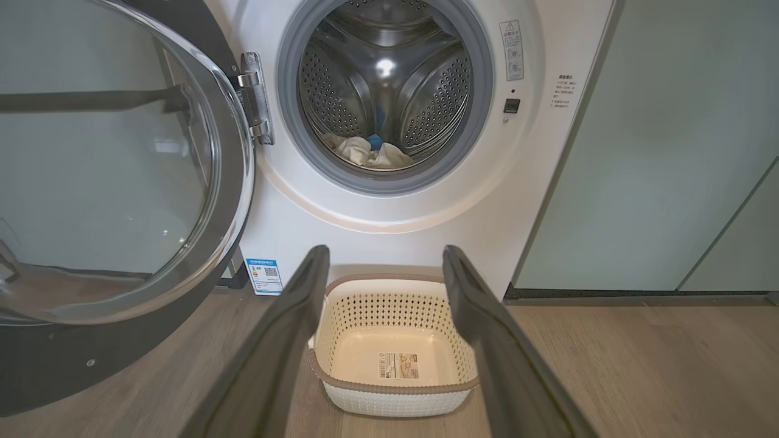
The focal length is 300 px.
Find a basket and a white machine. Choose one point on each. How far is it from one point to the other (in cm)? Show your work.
Basket: at (391, 354), depth ~ 59.7 cm
White machine: at (461, 199), depth ~ 55.0 cm
Gap in the image plane ~ 33.2 cm
Depth gap = 59.7 - 55.0 = 4.7 cm
Distance = sqrt(gap in the image plane**2 + depth gap**2) = sqrt(33.2**2 + 4.7**2) = 33.5 cm
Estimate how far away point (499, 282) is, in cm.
65.6
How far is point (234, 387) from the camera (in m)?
0.06
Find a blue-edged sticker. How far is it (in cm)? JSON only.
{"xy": [263, 268], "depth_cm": 63.6}
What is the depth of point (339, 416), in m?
0.51
